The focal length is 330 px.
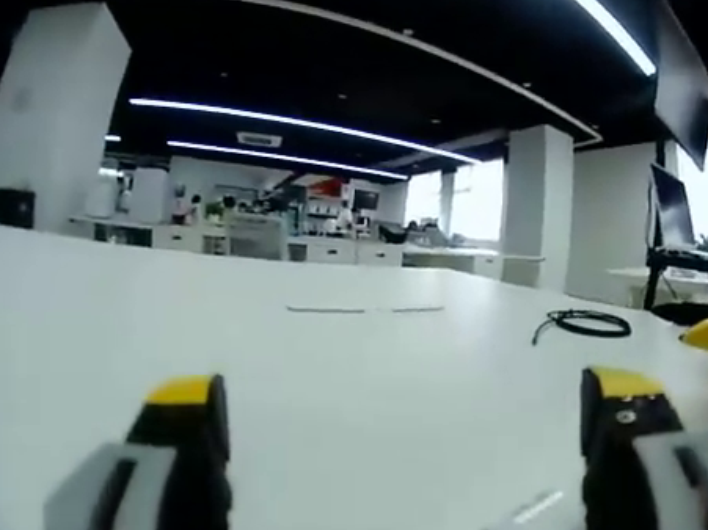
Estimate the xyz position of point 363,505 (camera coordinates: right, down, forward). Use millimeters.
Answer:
(0, 128, 140)

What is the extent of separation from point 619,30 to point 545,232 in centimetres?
279.8

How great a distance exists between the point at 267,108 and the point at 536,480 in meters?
5.257

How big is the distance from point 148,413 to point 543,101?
431.7 cm

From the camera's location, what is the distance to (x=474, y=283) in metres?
1.011

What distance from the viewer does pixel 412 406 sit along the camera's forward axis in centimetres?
25.4

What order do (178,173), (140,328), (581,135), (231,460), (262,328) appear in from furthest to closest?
(178,173) → (581,135) → (262,328) → (140,328) → (231,460)

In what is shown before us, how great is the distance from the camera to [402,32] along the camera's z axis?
2313 millimetres

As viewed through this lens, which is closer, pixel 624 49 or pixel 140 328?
pixel 140 328

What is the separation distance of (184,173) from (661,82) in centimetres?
642.5

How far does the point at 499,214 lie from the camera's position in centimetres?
535.1

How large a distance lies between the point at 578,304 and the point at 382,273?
24.56 inches

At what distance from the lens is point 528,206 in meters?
3.998

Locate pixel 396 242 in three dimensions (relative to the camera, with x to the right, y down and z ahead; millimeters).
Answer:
(465, -250, 3618)

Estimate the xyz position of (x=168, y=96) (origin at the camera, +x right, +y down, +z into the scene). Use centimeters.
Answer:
(-293.7, -240.4, 398.5)

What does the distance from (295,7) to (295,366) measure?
2.878 m

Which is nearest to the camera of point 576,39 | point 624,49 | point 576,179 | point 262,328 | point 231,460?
point 231,460

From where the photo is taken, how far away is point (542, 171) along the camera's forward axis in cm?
374.3

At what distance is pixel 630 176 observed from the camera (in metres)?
3.491

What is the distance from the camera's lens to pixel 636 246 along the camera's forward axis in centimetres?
342.5

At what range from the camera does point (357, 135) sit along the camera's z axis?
5.192 m

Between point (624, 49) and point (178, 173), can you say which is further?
point (178, 173)

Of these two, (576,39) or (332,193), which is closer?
(576,39)
